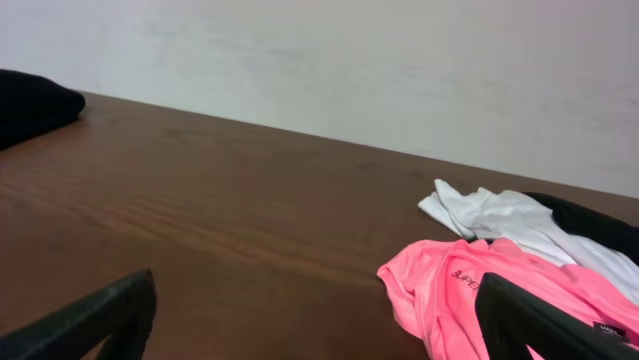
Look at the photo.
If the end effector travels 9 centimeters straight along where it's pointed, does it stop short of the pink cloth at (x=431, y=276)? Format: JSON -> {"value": true}
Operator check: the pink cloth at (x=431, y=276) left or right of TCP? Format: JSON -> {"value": "right"}
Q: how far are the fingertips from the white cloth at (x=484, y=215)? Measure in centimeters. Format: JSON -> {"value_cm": 38.9}
